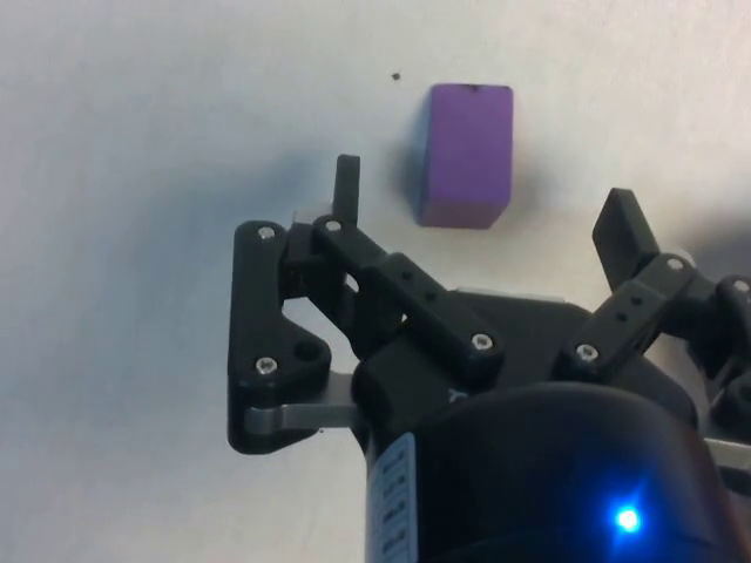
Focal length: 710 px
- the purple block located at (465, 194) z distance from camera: 25 centimeters
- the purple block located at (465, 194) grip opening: 3 centimeters
